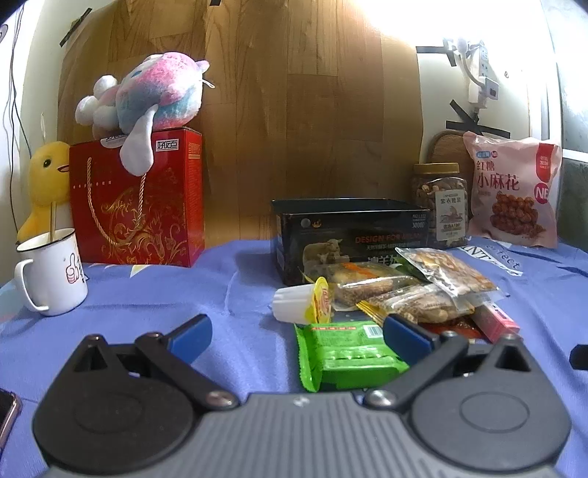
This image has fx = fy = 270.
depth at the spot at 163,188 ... 12.9in.
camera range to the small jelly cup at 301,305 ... 8.5in.
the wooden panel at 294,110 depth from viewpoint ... 16.9in.
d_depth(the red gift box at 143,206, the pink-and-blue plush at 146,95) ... 2.6in.
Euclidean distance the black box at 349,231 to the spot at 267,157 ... 9.1in.
